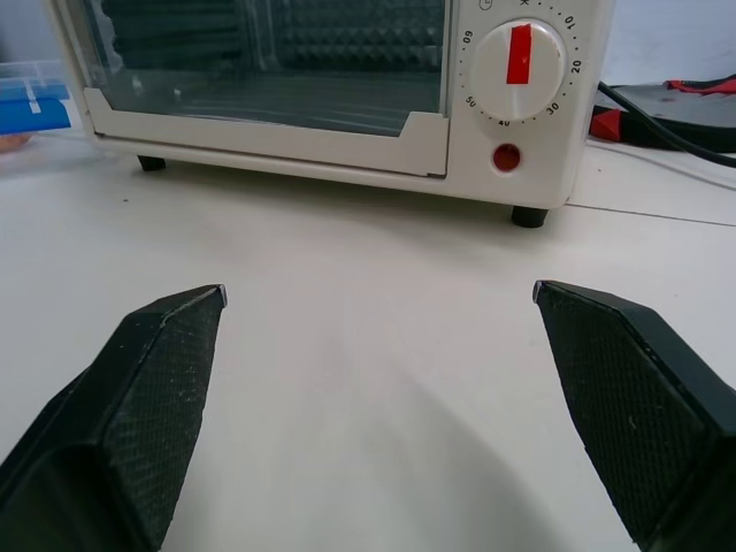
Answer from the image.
the spot at (337, 503) camera depth (m): 0.114
measured depth of the spot at (184, 349) (m): 0.080
the spot at (434, 388) depth from viewpoint (m): 0.146
the spot at (114, 530) vs the spot at (558, 259) nearer: spot at (114, 530)
Euclidean distance the spot at (184, 349) to the spot at (183, 337) (m): 0.002
the spot at (557, 133) depth from viewpoint (m): 0.206
distance from camera to the spot at (183, 337) (m): 0.080
